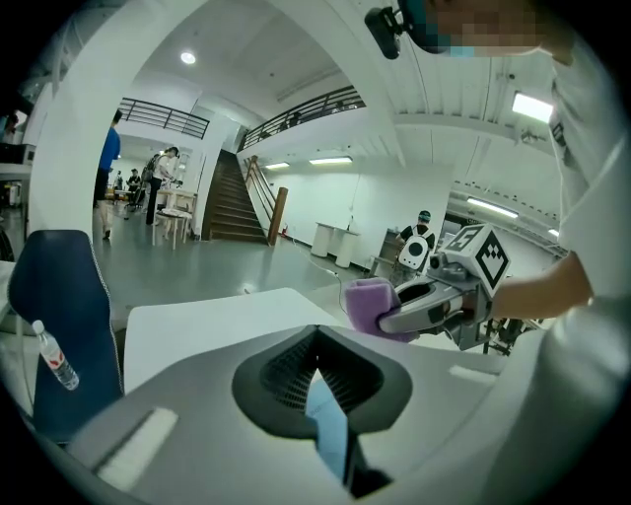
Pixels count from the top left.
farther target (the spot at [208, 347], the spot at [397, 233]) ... The spot at [397, 233]
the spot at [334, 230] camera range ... 3.58 m
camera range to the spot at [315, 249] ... 3.55 m
